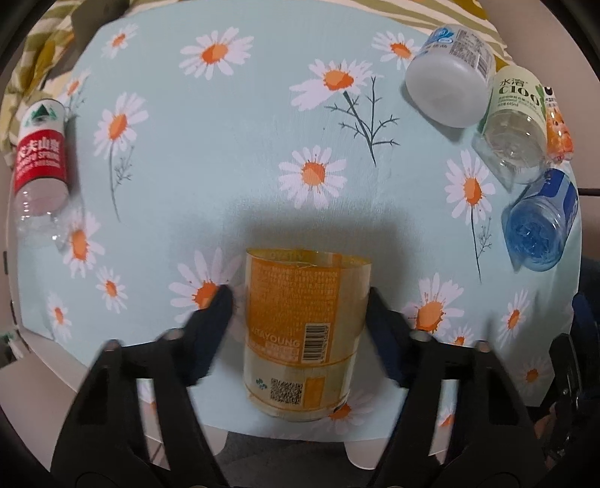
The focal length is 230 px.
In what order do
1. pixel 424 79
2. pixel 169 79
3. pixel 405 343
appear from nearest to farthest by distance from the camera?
pixel 405 343
pixel 424 79
pixel 169 79

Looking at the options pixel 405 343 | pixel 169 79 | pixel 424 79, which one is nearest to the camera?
pixel 405 343

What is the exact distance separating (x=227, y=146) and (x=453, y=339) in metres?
0.22

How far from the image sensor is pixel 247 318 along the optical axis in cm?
9.2

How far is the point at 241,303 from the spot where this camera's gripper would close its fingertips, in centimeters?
3.7

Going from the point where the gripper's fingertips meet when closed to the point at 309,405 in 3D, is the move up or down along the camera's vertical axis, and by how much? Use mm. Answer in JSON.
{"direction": "down", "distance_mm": 42}

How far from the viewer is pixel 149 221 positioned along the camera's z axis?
132mm

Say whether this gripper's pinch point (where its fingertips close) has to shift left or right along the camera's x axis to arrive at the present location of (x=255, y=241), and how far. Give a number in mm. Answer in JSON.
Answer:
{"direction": "left", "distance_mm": 25}

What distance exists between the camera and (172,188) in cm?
13.2

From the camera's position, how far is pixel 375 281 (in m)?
0.14

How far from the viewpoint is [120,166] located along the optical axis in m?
0.13

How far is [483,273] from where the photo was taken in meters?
0.14

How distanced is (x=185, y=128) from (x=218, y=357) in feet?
0.52

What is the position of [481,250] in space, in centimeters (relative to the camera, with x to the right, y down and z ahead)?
(14.9, 1.7, 14.4)

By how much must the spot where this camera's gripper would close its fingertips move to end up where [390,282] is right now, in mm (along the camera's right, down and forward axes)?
(60, -1, 10)

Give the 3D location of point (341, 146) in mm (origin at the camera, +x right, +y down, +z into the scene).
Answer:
(27, -52, 137)

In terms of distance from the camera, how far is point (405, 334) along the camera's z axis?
76mm

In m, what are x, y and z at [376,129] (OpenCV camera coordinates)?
(0.052, -0.067, 0.138)

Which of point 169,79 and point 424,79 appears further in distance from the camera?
point 169,79

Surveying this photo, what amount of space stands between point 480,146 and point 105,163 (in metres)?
0.31

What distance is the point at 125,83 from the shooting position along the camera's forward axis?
12.7cm

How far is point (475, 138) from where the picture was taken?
143 millimetres

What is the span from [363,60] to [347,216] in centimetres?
12.2

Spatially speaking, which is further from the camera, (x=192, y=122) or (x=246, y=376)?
(x=192, y=122)

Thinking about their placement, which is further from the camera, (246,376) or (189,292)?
(189,292)

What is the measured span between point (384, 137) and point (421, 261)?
8.8 centimetres

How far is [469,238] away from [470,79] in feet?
0.38
